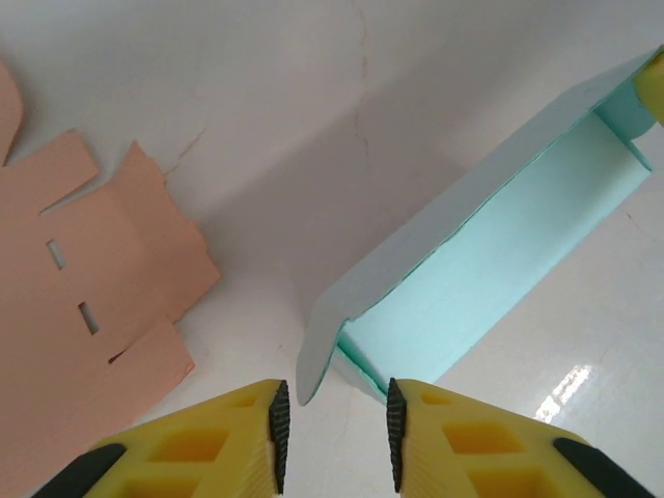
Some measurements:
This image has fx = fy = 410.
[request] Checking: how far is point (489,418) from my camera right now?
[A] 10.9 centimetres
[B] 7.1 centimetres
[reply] [B]
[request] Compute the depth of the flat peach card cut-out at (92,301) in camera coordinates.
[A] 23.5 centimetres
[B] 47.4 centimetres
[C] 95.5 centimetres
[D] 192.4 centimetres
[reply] [A]
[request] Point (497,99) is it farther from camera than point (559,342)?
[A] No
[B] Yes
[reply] [B]
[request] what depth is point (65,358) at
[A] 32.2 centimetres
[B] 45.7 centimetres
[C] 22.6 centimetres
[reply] [C]
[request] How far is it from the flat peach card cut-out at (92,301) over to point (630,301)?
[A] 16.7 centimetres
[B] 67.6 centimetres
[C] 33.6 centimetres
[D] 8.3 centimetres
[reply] [C]
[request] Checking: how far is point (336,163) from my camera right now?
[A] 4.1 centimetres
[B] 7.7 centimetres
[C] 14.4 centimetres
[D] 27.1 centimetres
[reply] [D]
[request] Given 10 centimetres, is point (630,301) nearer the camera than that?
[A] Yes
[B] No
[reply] [B]
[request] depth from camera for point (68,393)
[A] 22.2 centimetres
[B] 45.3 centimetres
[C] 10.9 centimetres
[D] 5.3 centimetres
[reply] [A]
